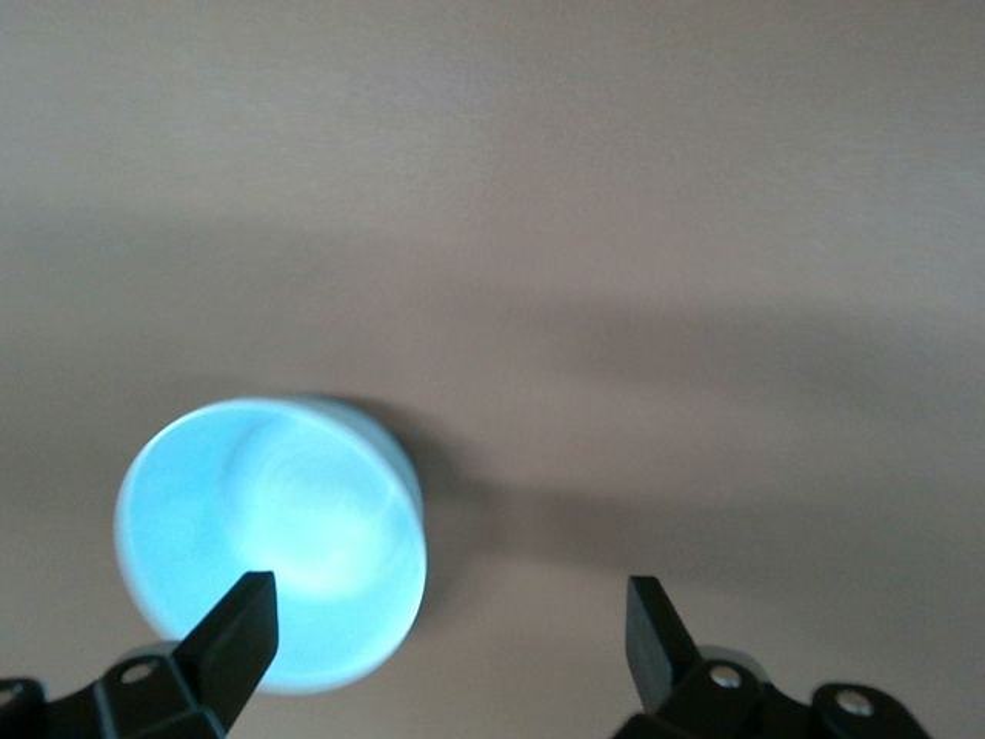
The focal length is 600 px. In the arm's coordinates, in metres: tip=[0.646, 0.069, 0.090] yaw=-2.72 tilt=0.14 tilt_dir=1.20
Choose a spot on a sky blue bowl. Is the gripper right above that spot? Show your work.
Sky blue bowl: pixel (299, 488)
Where the gripper would land: (488, 470)
Error right in the image ≈ -0.081 m
Error up in the image ≈ -0.009 m
Image right, in the arm's axes = (cos(yaw), sin(yaw)) = (cos(-2.72), sin(-2.72)) = (-0.912, -0.409)
Image up, in the arm's axes = (-sin(yaw), cos(yaw)) = (0.409, -0.912)
Move = error right * image right + error up * image up = -0.081 * (-0.912, -0.409) + (-0.009) * (0.409, -0.912) = (0.070, 0.041) m
Target = tip + move = (0.646, 0.069) + (0.070, 0.041) = (0.716, 0.110) m
Distance to move = sqrt(0.070^2 + 0.041^2) = 0.081 m
Lined up (within 0.02 m)? 0.081 >= 0.02, so no
